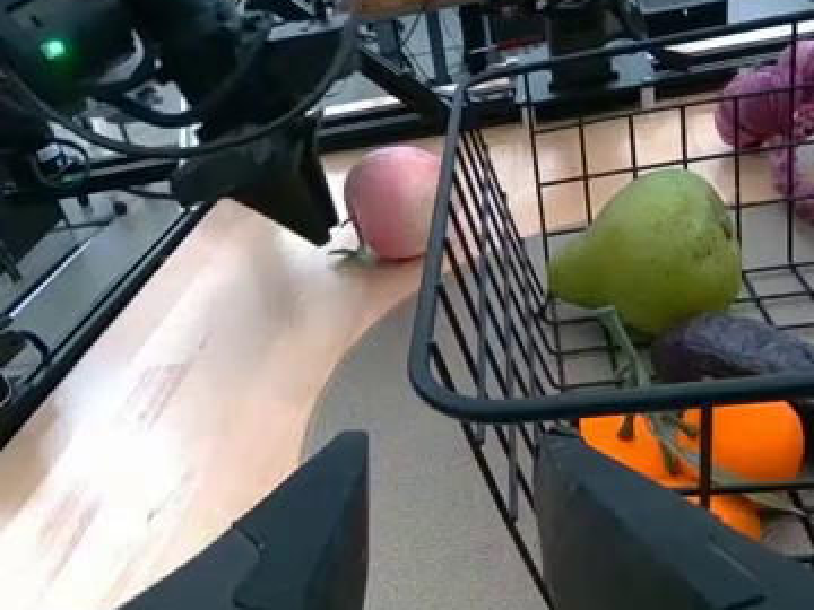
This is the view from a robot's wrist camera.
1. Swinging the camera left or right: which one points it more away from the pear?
left
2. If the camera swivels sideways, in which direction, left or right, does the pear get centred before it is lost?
right
